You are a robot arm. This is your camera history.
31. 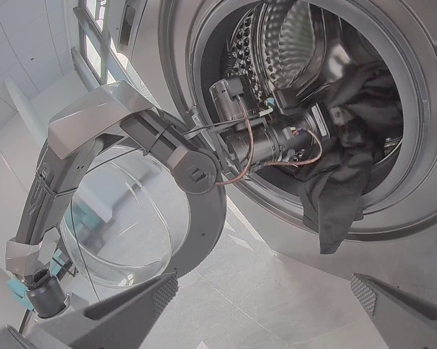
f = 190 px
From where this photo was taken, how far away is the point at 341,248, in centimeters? 29.4
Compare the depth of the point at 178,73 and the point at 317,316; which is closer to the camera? point at 178,73
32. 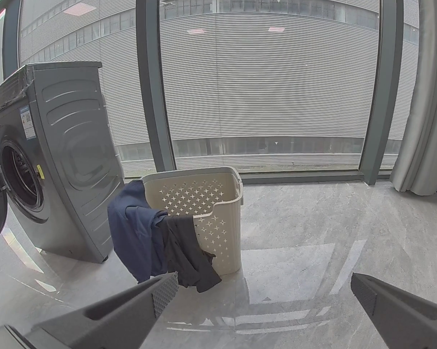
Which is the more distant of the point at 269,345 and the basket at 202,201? basket at 202,201
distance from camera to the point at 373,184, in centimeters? 109.2
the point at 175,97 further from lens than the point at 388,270 Yes
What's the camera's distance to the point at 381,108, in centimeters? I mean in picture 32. 89.1
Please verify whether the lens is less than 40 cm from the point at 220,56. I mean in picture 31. Yes
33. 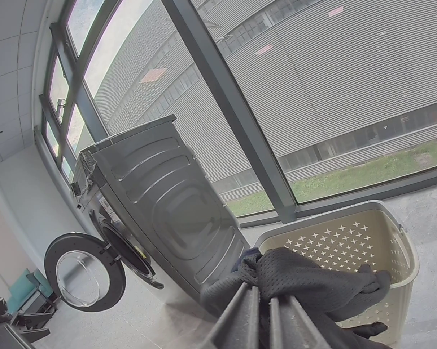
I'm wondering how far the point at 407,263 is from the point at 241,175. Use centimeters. 104.5
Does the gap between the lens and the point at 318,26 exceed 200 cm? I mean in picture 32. No
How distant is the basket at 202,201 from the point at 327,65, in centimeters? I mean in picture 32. 109.9
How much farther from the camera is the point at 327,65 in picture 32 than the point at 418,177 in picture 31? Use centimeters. 83.0
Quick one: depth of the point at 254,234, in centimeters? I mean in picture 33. 117.5
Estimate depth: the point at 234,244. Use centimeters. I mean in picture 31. 79.5
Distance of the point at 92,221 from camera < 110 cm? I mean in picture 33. Yes
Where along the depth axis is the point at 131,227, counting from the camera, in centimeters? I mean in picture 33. 54.8
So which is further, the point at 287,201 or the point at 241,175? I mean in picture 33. point at 241,175
